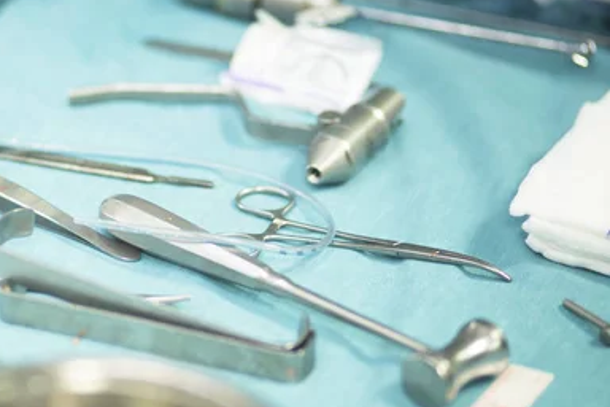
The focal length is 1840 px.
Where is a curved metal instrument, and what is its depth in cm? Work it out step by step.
Pixel: (345, 237)
Edges: (234, 202), (510, 279)
Size in the image = sqrt((510 - 234)**2 + (279 - 202)**2) = 287 px
True size ~ 14.5 cm
Depth = focal length * true size / size in the image = 1840 * 14.5 / 287 = 93.0 cm
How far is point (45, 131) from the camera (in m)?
1.028
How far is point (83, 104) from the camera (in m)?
1.057
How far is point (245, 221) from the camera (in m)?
0.952
